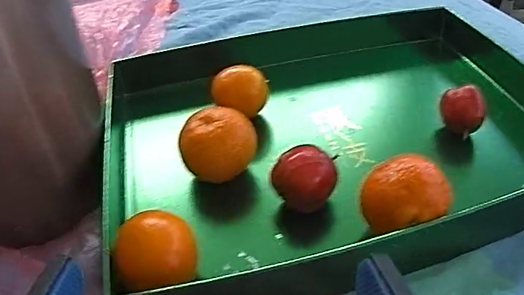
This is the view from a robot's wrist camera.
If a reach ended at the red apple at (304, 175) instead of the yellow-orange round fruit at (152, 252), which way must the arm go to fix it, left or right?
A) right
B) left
B) left

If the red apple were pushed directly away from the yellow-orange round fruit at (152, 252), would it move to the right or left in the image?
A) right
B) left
A) right

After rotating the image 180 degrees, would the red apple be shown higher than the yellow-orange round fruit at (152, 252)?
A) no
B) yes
A) no

